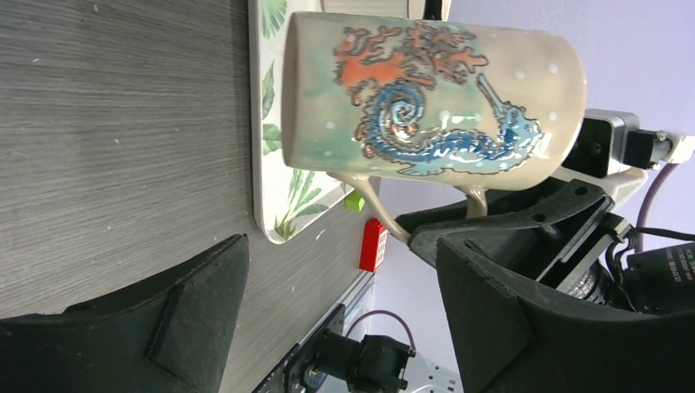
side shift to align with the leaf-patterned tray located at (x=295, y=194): 2 inches to the left
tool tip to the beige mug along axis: 2 inches
